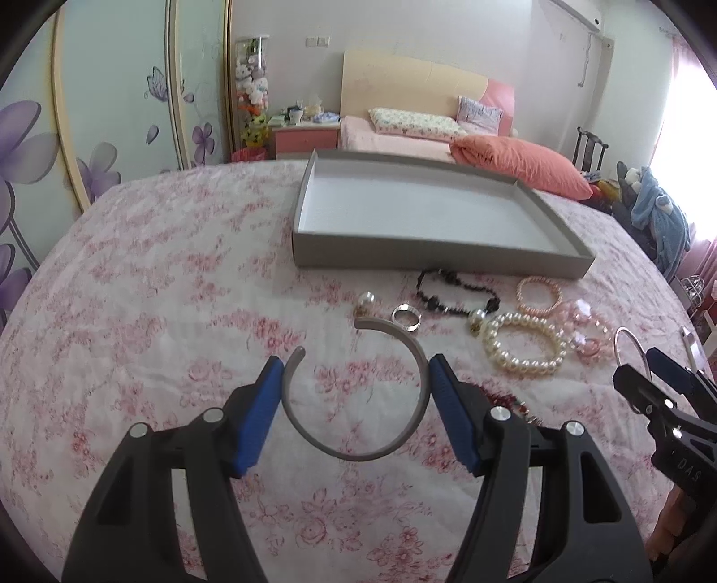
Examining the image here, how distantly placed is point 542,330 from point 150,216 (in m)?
0.446

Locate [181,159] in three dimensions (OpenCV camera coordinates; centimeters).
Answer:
(-95.9, -72.3, 114.4)

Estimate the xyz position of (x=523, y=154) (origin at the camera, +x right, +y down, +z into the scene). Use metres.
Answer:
(0.782, -0.647, 1.005)

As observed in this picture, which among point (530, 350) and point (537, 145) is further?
point (537, 145)

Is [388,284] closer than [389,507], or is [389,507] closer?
[389,507]

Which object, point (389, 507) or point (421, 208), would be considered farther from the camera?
point (421, 208)

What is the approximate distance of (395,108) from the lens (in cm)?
177.0

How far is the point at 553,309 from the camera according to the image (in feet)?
0.693

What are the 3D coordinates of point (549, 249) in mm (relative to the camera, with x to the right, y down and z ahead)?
(243, -55, 284)

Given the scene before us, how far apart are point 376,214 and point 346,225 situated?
41 millimetres

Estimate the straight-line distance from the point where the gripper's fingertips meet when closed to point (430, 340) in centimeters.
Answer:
7.3

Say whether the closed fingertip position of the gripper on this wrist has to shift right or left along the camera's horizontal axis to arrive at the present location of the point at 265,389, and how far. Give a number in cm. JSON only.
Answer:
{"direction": "left", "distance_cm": 3.3}

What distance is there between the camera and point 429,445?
0.133 metres

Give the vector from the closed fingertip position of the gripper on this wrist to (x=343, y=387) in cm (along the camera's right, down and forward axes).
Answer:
(-0.8, 2.1, 2.4)

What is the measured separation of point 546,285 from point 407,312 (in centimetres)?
16.6

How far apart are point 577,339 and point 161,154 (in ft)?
5.085

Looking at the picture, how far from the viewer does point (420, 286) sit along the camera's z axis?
0.700ft

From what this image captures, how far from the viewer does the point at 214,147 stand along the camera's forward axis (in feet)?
5.028

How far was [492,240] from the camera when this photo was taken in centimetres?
27.7

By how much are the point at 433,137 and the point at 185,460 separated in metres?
1.930

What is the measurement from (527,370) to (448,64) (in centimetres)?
238.8

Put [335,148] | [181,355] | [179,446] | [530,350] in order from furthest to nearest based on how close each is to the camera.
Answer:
[335,148] > [530,350] > [181,355] > [179,446]

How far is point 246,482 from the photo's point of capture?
10.9 centimetres

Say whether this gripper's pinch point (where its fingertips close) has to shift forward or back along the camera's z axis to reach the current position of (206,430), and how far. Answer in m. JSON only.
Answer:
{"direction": "back", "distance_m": 0.067}

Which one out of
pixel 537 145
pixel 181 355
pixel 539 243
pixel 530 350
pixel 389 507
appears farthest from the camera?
pixel 537 145

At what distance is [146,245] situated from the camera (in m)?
0.229

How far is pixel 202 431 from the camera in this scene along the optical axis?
0.206ft
